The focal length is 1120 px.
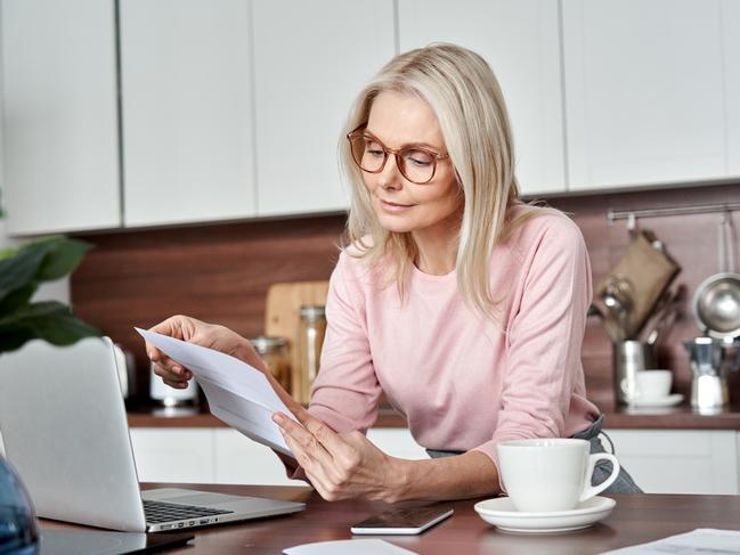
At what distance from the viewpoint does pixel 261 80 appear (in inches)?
131

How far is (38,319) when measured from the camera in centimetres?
75

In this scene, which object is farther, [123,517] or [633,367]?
[633,367]

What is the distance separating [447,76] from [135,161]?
198 cm

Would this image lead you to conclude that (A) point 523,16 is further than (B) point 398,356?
Yes

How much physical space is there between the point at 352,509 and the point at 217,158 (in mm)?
2118

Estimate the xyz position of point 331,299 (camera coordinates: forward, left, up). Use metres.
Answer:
(1.91, 0.07, -0.04)

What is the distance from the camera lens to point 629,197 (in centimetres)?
316

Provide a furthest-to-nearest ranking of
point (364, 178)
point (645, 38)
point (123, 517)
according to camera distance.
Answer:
point (645, 38)
point (364, 178)
point (123, 517)

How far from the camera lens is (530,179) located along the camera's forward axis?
2992 millimetres

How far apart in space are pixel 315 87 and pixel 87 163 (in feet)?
2.70

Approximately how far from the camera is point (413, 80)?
67.7 inches

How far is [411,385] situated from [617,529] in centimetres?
67

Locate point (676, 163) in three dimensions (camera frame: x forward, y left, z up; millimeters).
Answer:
(2865, -785, 292)

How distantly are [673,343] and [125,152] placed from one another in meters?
1.76

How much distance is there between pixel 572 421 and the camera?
1805mm

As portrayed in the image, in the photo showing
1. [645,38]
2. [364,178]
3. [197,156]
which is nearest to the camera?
[364,178]

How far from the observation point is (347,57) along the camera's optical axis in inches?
126

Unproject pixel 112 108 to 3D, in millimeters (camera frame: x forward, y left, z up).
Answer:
(3521, 811, 531)

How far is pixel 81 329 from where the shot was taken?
741 mm

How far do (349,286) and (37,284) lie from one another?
1.15m

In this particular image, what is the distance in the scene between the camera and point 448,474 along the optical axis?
4.66ft
